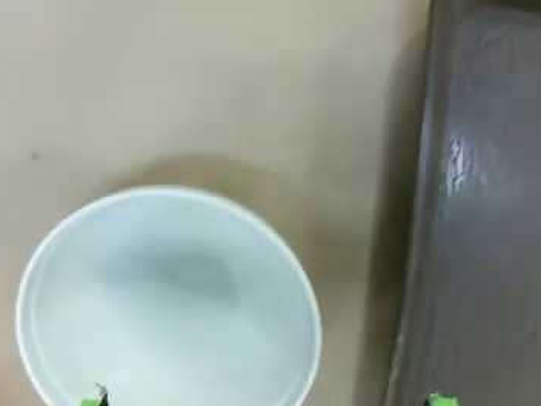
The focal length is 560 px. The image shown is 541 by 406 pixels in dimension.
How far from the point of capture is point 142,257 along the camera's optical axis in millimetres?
237

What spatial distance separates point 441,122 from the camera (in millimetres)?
226

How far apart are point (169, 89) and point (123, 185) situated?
0.045 metres

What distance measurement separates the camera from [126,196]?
18.7cm

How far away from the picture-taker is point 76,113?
223 mm

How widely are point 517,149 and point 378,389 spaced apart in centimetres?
12.9

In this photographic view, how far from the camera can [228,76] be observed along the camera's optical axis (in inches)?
8.78

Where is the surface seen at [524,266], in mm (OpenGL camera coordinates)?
(118, -28, -240)

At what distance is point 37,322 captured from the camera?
202 millimetres

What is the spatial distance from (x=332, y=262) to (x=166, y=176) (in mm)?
80

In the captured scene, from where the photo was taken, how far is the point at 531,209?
23.5 cm

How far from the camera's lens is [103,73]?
0.220 m

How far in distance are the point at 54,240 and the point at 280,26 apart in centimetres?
12.1

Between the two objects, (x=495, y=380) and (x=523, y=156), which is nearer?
(x=523, y=156)

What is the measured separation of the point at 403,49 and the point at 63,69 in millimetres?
141

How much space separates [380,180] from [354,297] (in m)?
0.053

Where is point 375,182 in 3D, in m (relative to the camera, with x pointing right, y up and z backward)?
(0.045, 0.009, -0.234)

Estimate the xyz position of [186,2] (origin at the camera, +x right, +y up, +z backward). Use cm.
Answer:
(-3.3, 8.2, -21.6)

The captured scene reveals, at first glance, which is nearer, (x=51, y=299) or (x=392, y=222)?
(x=51, y=299)

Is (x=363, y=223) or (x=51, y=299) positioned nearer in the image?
(x=51, y=299)

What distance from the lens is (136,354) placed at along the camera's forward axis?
246 mm
